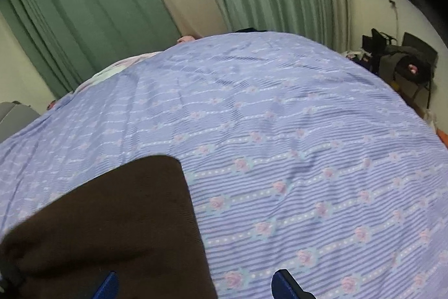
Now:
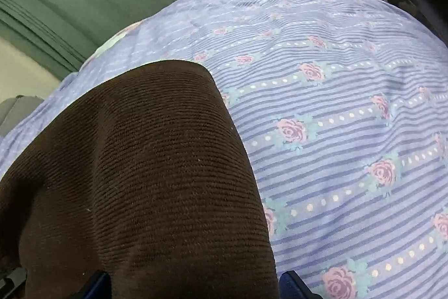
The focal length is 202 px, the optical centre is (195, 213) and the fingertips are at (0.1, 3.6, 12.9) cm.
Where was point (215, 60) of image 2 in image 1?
[186, 146]
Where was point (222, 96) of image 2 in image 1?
[185, 177]
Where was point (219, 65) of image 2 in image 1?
[188, 151]
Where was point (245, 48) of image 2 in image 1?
[207, 137]
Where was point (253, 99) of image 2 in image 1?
[201, 183]
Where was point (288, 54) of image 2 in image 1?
[231, 150]
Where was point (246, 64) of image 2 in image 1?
[204, 154]
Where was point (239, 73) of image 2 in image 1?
[198, 161]
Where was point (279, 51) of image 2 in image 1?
[226, 146]
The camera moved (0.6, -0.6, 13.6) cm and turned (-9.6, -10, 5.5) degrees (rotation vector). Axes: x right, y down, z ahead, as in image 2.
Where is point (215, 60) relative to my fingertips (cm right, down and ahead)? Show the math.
Same point in image 1: (186, 146)
Lens distortion: too large to triangulate
Depth ≈ 17.3 cm
Right of the camera ≈ 2.2 cm
Down from the camera ≈ -16.6 cm
Offset = (right, down, depth) - fingertips = (2.2, -16.6, 17.3) - (0.1, 3.6, 12.9) = (2.1, -20.2, 4.4) cm
Between the fingers? no
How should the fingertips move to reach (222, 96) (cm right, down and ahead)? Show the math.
Same point in image 1: (185, 177)
Lens distortion: too large to triangulate
Depth ≈ 15.1 cm
Right of the camera ≈ 2.3 cm
Down from the camera ≈ -10.0 cm
Offset = (right, down, depth) - fingertips = (2.3, -10.0, 15.1) - (0.1, 3.6, 12.9) = (2.2, -13.6, 2.2) cm
Between the fingers? no
